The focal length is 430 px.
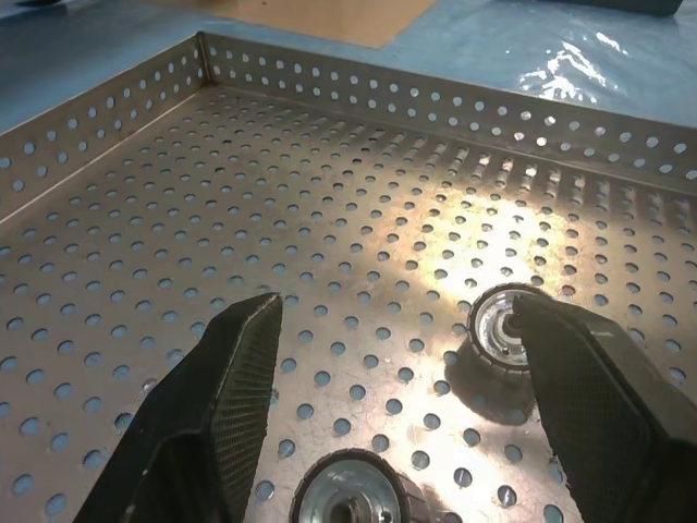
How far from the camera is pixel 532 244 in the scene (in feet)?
0.754

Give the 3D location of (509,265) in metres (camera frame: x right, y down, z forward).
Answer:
(0.083, 0.002, 0.218)

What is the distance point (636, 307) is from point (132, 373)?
0.752 ft

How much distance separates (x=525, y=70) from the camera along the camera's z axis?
1.226 ft

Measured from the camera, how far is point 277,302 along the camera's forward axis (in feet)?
0.333

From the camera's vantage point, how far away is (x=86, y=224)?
0.753 ft

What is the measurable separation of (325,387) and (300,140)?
0.186 meters

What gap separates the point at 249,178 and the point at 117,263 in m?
0.092

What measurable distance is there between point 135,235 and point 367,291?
0.127 metres

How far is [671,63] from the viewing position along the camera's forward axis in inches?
15.89

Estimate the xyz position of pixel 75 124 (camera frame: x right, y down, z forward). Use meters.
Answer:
(-0.166, -0.084, 0.257)

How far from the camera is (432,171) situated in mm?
274

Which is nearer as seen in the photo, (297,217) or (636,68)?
(297,217)

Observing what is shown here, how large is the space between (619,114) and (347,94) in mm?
181

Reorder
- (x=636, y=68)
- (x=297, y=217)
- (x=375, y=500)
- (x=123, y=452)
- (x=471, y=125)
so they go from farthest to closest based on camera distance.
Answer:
(x=636, y=68) > (x=471, y=125) > (x=297, y=217) > (x=375, y=500) > (x=123, y=452)

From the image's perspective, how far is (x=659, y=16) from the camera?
20.14 inches

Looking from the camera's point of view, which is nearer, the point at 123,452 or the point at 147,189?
the point at 123,452

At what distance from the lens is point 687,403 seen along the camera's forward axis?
0.205 ft

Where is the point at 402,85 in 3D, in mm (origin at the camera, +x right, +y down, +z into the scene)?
(39, -125, 298)

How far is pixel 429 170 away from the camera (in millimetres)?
275

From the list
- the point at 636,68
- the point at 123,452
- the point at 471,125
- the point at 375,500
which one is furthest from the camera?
the point at 636,68

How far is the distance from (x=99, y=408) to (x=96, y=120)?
19.2 cm
